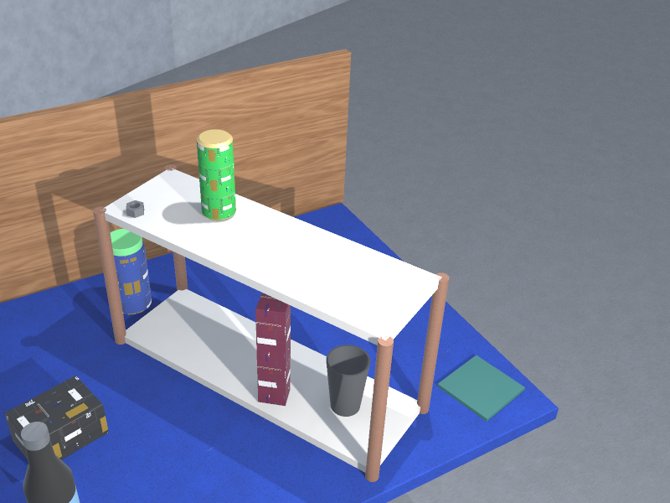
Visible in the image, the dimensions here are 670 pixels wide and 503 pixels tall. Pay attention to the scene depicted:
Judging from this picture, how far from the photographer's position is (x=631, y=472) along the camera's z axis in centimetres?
219.3

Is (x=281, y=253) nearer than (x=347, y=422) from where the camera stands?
Yes

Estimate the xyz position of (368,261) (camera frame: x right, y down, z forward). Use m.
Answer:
(0.049, 0.014, 1.171)

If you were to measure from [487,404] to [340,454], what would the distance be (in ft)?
0.878

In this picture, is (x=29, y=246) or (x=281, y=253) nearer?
(x=281, y=253)

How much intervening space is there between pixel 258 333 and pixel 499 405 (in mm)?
421

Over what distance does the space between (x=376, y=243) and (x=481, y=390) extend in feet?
1.465

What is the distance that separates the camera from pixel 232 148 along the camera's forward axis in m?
1.184

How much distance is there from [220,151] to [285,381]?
36.8 cm

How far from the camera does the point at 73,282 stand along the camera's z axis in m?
1.537

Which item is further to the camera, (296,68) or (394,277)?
(296,68)

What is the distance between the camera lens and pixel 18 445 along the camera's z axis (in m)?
1.211

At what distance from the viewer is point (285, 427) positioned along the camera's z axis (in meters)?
1.264

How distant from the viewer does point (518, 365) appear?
2512mm

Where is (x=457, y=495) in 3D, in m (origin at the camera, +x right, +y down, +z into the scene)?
(0.323, 0.640, 2.113)

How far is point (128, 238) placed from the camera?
4.609 feet

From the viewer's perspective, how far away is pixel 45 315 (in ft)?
4.789
